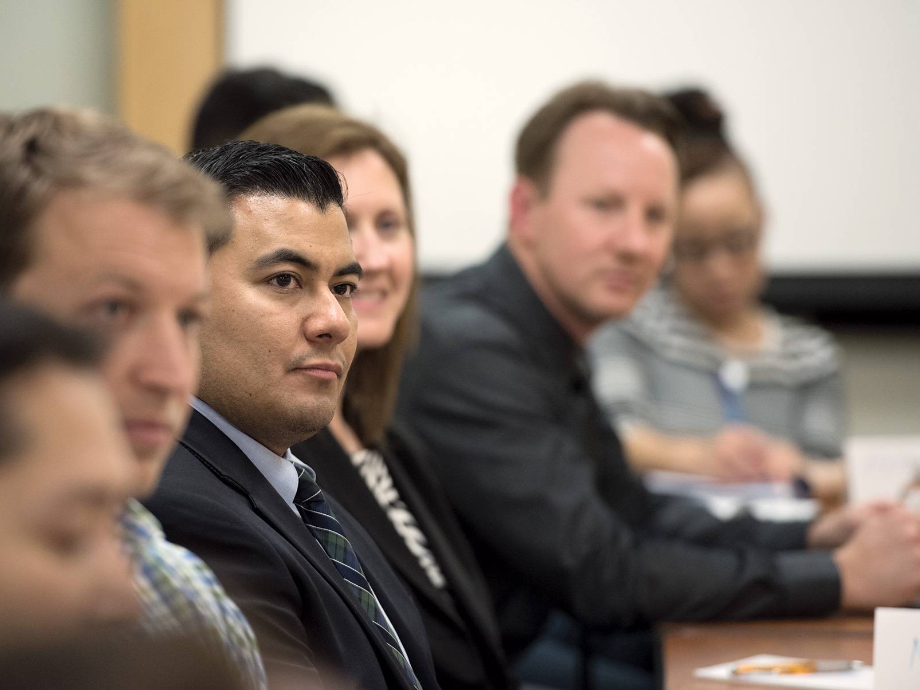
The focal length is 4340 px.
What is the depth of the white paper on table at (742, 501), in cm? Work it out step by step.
Opposite edges: (646, 487), (819, 503)
True size parallel to the image plane ≈ 23.8 cm
Apparent size = √((819 − 646)² + (503 − 487)²) = 174 px
Depth = focal length × true size ÷ apparent size = 4340 × 23.8 ÷ 174 = 593.6 cm
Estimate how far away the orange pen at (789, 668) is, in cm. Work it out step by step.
Opposite edges: (732, 667), (862, 665)
True size parallel to the image plane ≈ 14.8 cm
Apparent size = √((862 − 732)² + (667 − 665)²) = 130 px
Depth = focal length × true size ÷ apparent size = 4340 × 14.8 ÷ 130 = 494.1 cm
